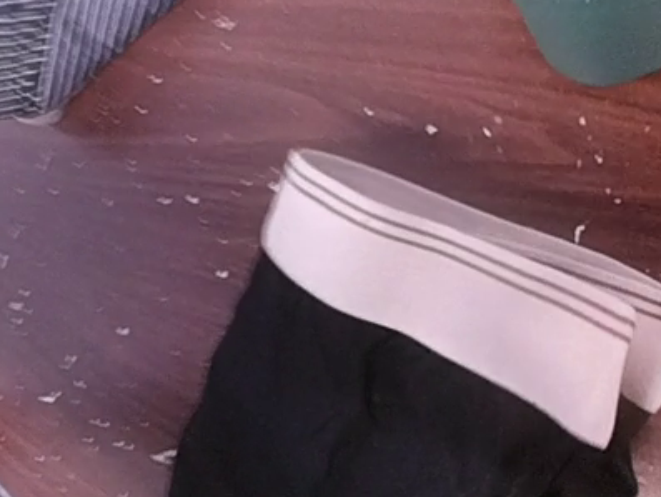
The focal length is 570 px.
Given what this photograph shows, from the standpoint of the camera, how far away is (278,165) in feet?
0.78

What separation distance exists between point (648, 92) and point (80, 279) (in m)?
0.29

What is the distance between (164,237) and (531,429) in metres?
0.19

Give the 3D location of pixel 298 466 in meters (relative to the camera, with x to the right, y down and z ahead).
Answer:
(-0.013, 0.080, 0.199)

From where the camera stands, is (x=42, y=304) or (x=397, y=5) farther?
(x=42, y=304)

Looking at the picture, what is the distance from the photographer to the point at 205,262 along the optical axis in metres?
0.25

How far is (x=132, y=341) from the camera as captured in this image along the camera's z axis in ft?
0.89

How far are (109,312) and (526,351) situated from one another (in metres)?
0.22

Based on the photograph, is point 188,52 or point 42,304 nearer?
point 188,52

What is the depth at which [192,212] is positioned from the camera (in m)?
0.26

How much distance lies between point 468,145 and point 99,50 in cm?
21.7

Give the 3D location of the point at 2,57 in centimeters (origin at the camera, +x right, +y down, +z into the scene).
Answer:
(-18.4, -10.3, 26.7)

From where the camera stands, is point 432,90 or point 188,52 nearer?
point 432,90

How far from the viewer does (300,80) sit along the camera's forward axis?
0.783ft

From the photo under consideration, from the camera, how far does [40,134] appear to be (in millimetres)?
339

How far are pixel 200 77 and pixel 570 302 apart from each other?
0.686 ft

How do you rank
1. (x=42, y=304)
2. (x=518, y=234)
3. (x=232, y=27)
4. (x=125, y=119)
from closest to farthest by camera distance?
(x=518, y=234), (x=232, y=27), (x=125, y=119), (x=42, y=304)

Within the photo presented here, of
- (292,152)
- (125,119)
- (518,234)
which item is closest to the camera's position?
(518,234)

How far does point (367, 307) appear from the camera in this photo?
16.9 centimetres

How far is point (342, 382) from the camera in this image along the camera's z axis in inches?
7.61

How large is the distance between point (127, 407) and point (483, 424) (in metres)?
0.18

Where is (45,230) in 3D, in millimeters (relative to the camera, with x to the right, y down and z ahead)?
(-177, -10, 322)

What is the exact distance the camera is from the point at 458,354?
15.4 cm
